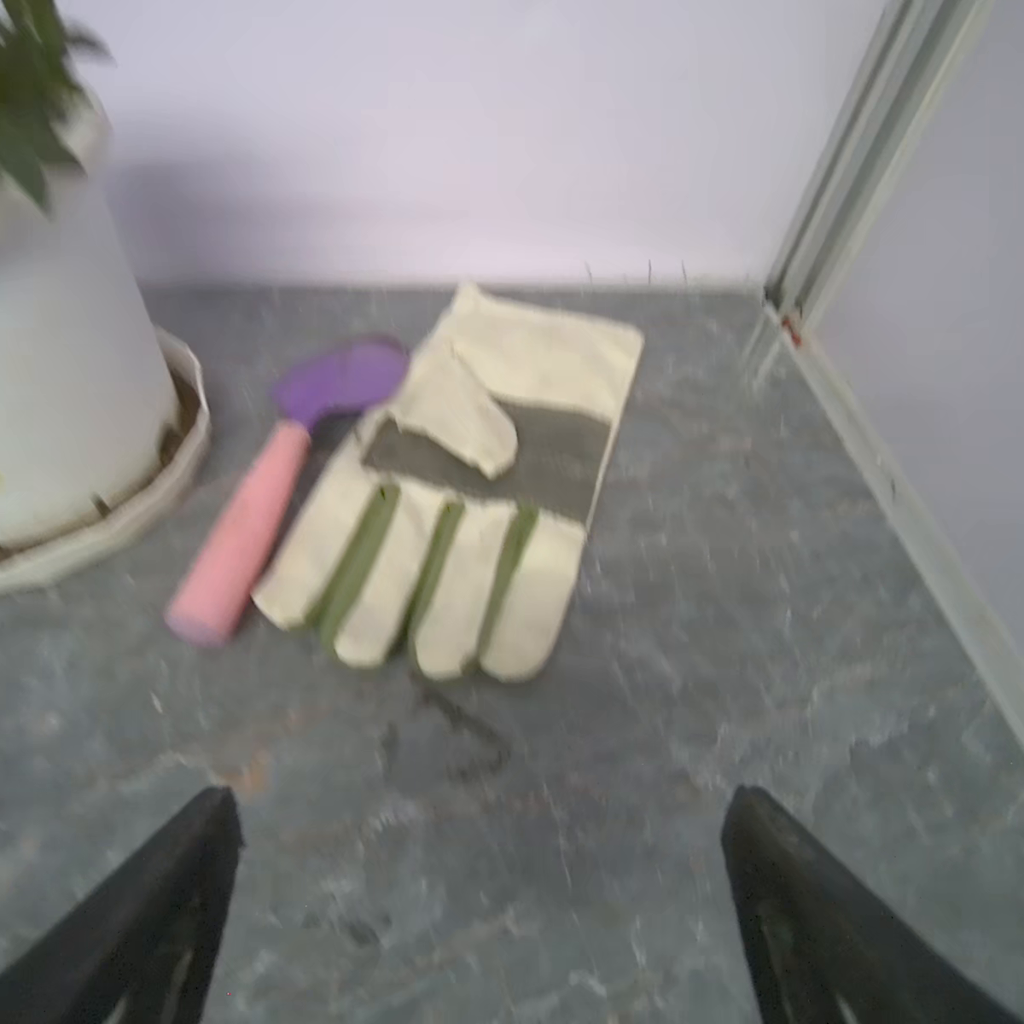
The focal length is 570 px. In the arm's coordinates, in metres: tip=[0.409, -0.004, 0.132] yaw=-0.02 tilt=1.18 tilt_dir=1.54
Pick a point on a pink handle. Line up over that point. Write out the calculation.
Pink handle: at (263, 497)
Spot straight below the gripper: (468, 930)
Offset right in the image ≈ -0.099 m
Offset up in the image ≈ 0.153 m
Image right, in the arm's axes = (cos(yaw), sin(yaw)) = (cos(-0.02), sin(-0.02)) = (1.000, -0.020)
Image up, in the arm's axes = (-sin(yaw), cos(yaw)) = (0.020, 1.000)
Move = offset right × image right + offset up × image up = -0.099 × (1.000, -0.020) + 0.153 × (0.020, 1.000) = (-0.096, 0.155) m
Target = tip + move = (0.409, -0.004) + (-0.096, 0.155) = (0.313, 0.151) m
Length of the move = √((-0.096)² + 0.155²) = 0.182 m
Lined up to begin with (within 0.02 m)? 0.182 ≥ 0.02, so no
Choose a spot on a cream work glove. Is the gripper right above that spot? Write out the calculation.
Cream work glove: at (450, 514)
Spot straight below the gripper: (468, 930)
Offset right in the image ≈ -0.010 m
Offset up in the image ≈ 0.154 m
Image right, in the arm's axes = (cos(yaw), sin(yaw)) = (cos(-0.02), sin(-0.02)) = (1.000, -0.020)
Image up, in the arm's axes = (-sin(yaw), cos(yaw)) = (0.020, 1.000)
Move = offset right × image right + offset up × image up = -0.010 × (1.000, -0.020) + 0.154 × (0.020, 1.000) = (-0.007, 0.154) m
Target = tip + move = (0.409, -0.004) + (-0.007, 0.154) = (0.402, 0.150) m
Length of the move = √((-0.007)² + 0.154²) = 0.154 m
Lined up (within 0.02 m)? 0.154 ≥ 0.02, so no
